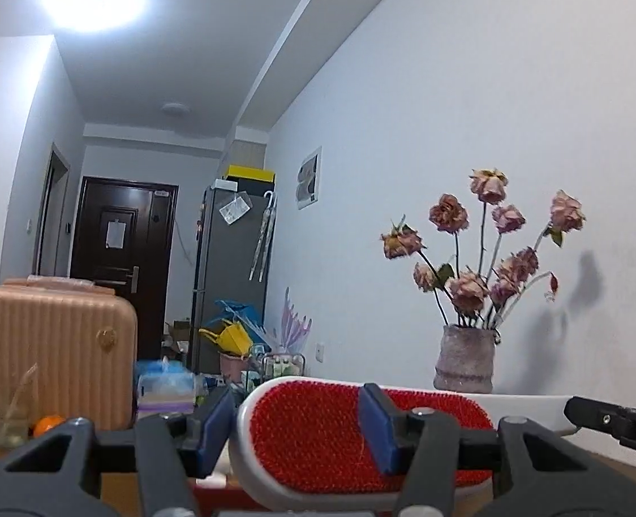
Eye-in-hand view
Operator: Find which of the surface at (68, 198) and the surface at (356, 57) lies farther from the camera.
(A) the surface at (68, 198)
(B) the surface at (356, 57)
Robot: A
Operator: Give me the direct distance from the surface at (383, 134) to the surface at (442, 474).
(A) 3.35 m
(B) 1.01 m
(C) 1.84 m
(D) 0.56 m
Robot: C
Operator: How far is the surface at (68, 198) from the surface at (356, 57)?
(A) 3.33 m
(B) 7.18 m
Robot: A
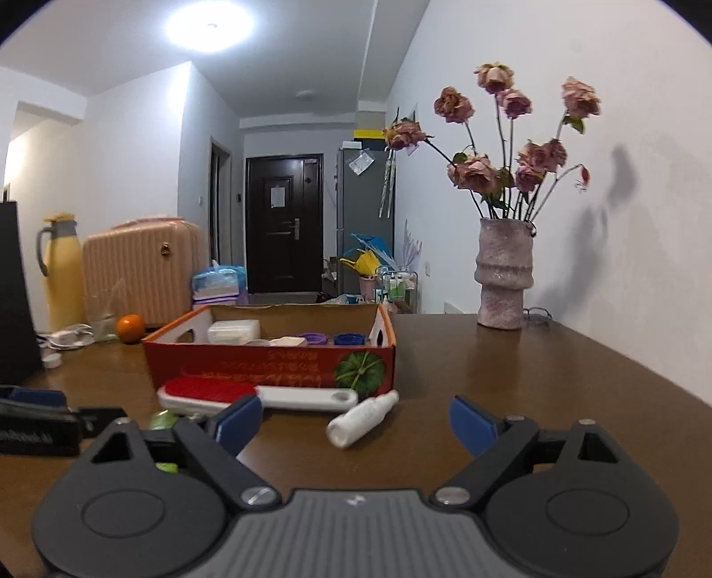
Operator: Find which of the surface at (230, 310) and the surface at (266, 121) lies farther from the camera.
(A) the surface at (230, 310)
(B) the surface at (266, 121)
Robot: B
Operator: Give me the direct distance from the surface at (361, 124) to the surface at (601, 336).
(A) 15.51 m
(B) 7.65 m
(C) 3.77 m
(D) 31.48 m
Robot: C
Operator: How far is the surface at (309, 222) from the surface at (230, 310)?
(A) 4.31 m
(B) 2.04 m
Robot: A
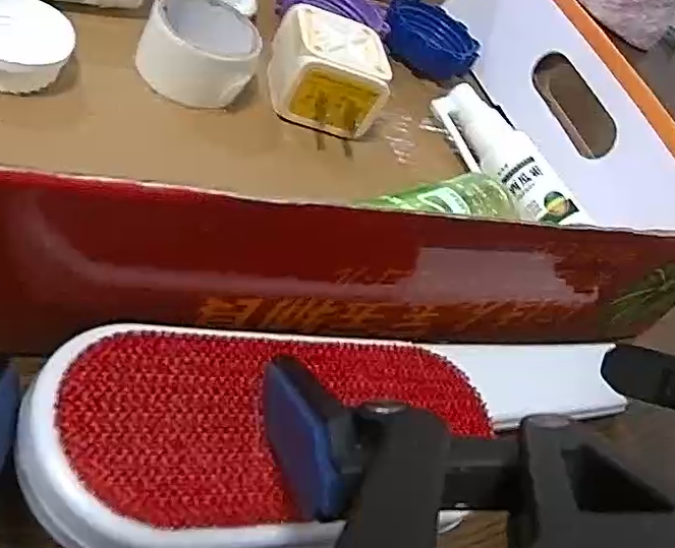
Operator: Find which of the surface at (437, 92) and the surface at (581, 357) lies farther from the camera.
(A) the surface at (581, 357)
(B) the surface at (437, 92)
Robot: B
Operator: Give me the direct distance from the surface at (25, 160) to the surface at (581, 357).
(A) 0.04 m
(B) 0.11 m
(C) 0.06 m
(D) 0.20 m
Robot: D
Operator: How far is the surface at (222, 116) from the surface at (437, 92)?
(A) 0.08 m
(B) 0.14 m
Robot: B
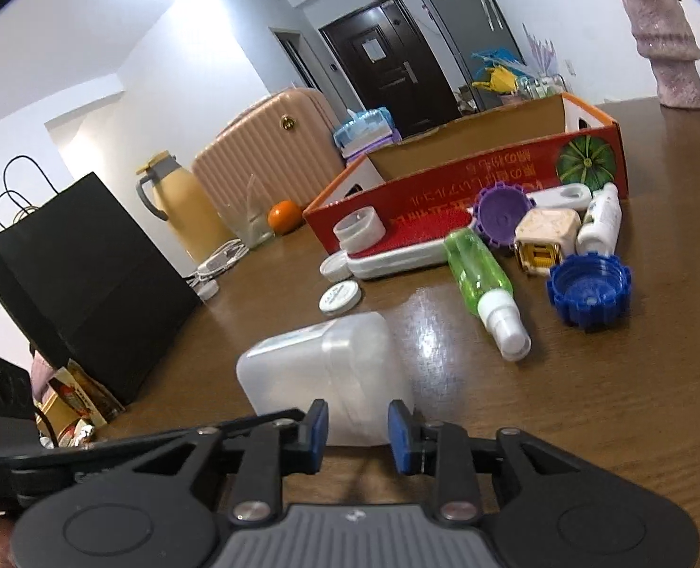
Operator: Find which of the surface at (140, 116) and the surface at (321, 129) lies farther from the camera.
(A) the surface at (140, 116)
(B) the surface at (321, 129)
Robot: A
Operator: Give me the direct distance from the surface at (181, 117) to the surface at (321, 129).
(A) 0.30 m
(B) 0.64 m
(C) 1.37 m
(D) 2.95 m
Robot: D
Operator: How far is the surface at (61, 361) from the surface at (185, 334)?
(A) 0.21 m
(B) 0.30 m
Robot: A
